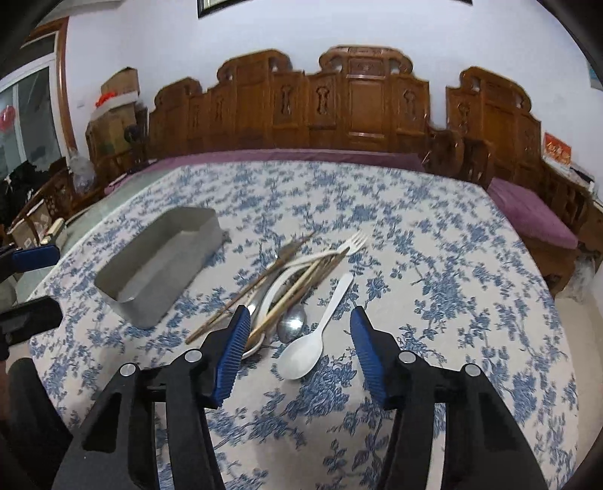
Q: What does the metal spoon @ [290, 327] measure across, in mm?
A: It's about 25 millimetres across.
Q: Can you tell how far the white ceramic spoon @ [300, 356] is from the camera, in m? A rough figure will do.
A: That's 0.20 metres.
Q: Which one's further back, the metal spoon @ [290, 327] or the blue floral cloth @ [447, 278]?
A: The blue floral cloth is more distant.
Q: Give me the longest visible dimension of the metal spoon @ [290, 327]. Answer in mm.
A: Roughly 45 millimetres.
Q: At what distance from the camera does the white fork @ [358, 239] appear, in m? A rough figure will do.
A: 0.35 metres.
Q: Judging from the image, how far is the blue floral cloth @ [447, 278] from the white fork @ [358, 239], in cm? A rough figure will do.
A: Around 15 centimetres, point to point.
